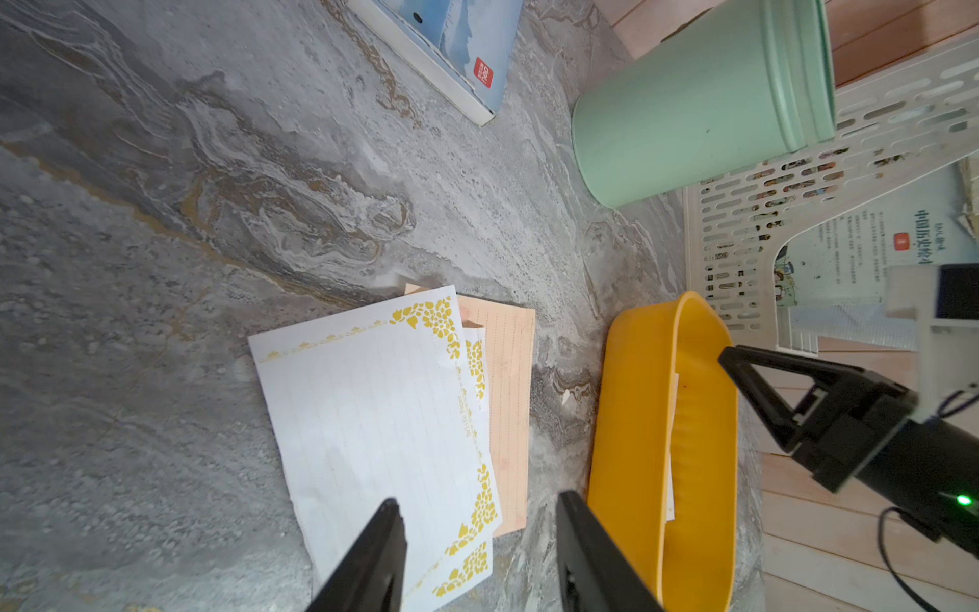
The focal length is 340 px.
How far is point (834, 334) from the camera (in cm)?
44.5
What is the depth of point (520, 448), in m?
0.231
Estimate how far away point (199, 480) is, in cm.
12.7
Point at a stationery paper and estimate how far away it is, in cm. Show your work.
Location: (508, 322)
Endpoints: (496, 303), (526, 498)
Size in pixels = sqrt((526 - 496)^2 + (498 - 303)^2) = 197 px
Real size: about 12.4 cm
Distance = focal length * real size / size in pixels = 340 * 12.4 / 197 = 21.4 cm
